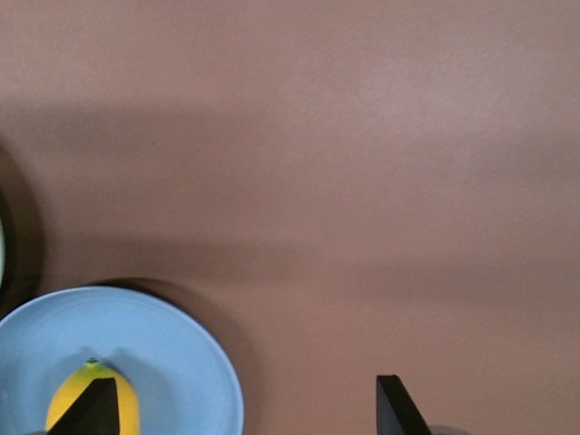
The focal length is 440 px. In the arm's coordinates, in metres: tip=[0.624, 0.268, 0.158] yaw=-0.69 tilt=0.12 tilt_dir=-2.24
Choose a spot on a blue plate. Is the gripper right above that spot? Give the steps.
Blue plate: pixel (194, 369)
Where the gripper would land: (259, 252)
Offset right in the image ≈ -0.050 m
Offset up in the image ≈ -0.088 m
Image right, in the arm's axes = (cos(yaw), sin(yaw)) = (cos(-0.69), sin(-0.69)) = (0.771, -0.637)
Image up, in the arm's axes = (-sin(yaw), cos(yaw)) = (0.637, 0.771)
Move = offset right × image right + offset up × image up = -0.050 × (0.771, -0.637) + (-0.088) × (0.637, 0.771) = (-0.095, -0.036) m
Target = tip + move = (0.624, 0.268) + (-0.095, -0.036) = (0.529, 0.232) m
Length of the move = √((-0.095)² + (-0.036)²) = 0.102 m
Lined up (within 0.02 m)? 0.102 ≥ 0.02, so no
